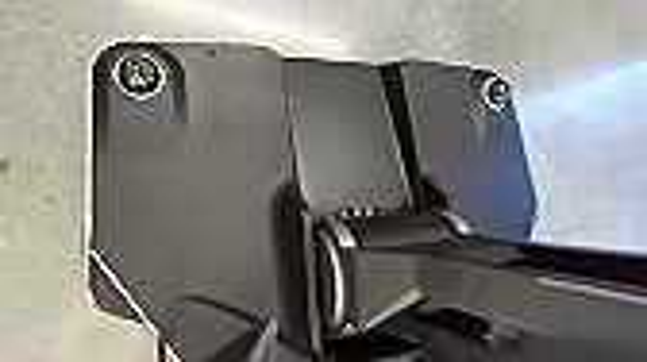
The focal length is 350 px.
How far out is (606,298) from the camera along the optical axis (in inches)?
6.88

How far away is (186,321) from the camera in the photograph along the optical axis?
1.263ft

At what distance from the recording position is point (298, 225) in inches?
15.89

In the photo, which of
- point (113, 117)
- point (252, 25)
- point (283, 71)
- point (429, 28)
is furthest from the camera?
point (429, 28)

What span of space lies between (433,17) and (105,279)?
96.9 cm

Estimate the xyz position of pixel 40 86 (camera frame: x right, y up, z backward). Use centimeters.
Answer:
(-49.5, 16.5, -61.0)

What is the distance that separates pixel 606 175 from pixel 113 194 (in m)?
1.560

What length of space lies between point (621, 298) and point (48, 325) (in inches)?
30.77

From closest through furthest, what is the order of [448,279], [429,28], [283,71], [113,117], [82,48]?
[448,279] → [113,117] → [283,71] → [82,48] → [429,28]

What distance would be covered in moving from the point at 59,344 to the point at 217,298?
17.17 inches

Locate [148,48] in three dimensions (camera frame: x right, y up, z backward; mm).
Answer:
(-206, 157, -411)

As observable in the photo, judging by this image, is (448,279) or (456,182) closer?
(448,279)

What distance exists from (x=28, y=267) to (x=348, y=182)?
0.566 metres

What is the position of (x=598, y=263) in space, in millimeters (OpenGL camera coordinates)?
(191, -57, -241)

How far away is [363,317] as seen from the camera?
1.110 ft

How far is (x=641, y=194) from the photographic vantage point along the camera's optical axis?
1.275 metres

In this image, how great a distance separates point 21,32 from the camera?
603 mm

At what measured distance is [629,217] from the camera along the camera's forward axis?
1.338 metres

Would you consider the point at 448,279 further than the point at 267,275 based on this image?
No

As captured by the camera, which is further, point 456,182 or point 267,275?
point 456,182

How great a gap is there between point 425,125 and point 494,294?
358mm

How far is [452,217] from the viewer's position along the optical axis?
42.9 cm

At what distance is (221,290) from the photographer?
39.1cm
